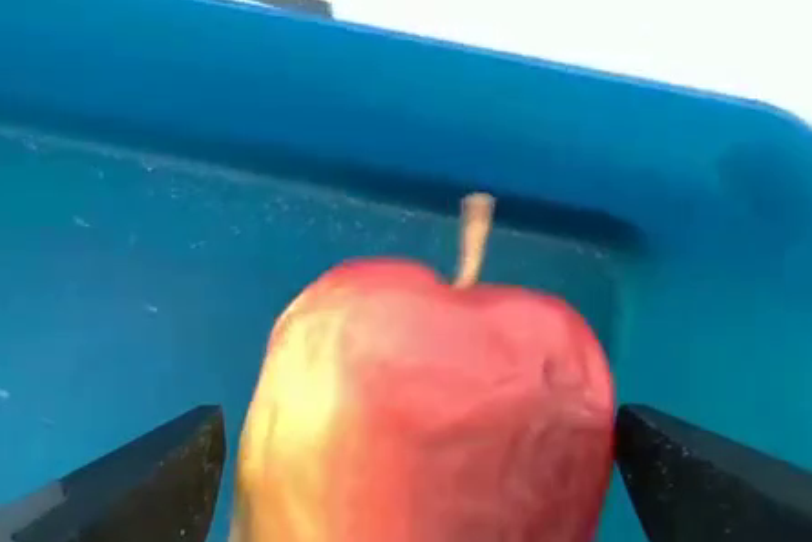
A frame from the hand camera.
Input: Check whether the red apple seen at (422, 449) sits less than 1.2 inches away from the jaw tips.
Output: yes
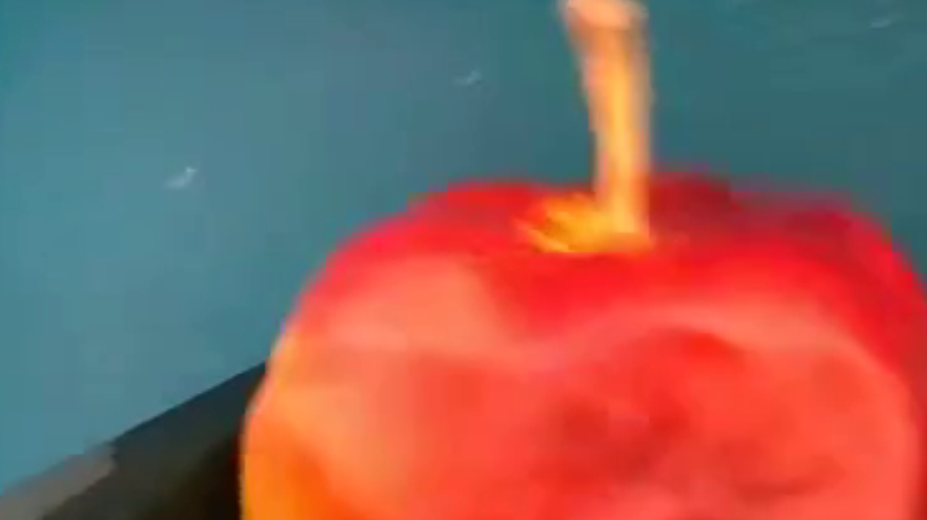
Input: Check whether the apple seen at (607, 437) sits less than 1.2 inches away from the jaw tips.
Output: no
